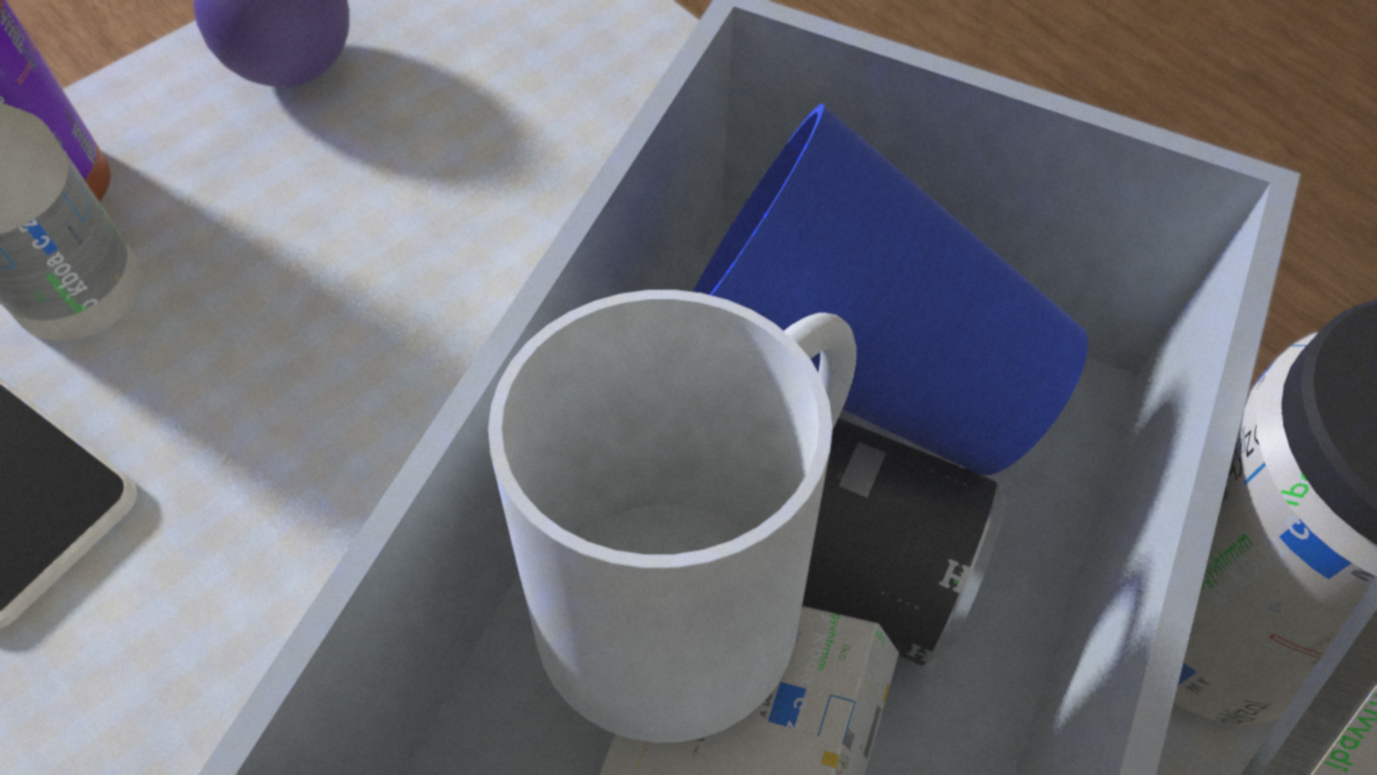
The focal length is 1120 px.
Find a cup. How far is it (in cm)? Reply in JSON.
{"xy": [902, 299], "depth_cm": 32.5}
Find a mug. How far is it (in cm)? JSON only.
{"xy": [667, 474], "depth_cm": 34.0}
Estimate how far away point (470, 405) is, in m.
0.31
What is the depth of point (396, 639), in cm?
31.8
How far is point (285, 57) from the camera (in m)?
0.49
